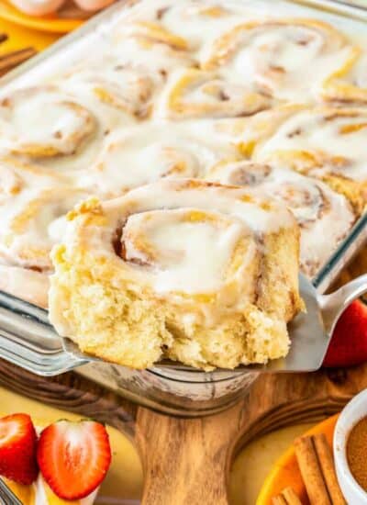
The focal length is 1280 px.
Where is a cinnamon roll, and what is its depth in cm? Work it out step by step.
Pixel: (178, 276)
Edge pixels: (51, 280), (297, 273)
Size in the image = sqrt((297 - 51)^2 + (280 - 273)^2) = 246 px
Physical size ≈ 8.8 cm
Depth = focal length * physical size / size in the image = 1280 * 8.8 / 246 = 45.8 cm
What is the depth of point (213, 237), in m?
0.471
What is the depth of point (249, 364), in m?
0.461
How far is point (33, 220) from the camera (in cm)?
54.2
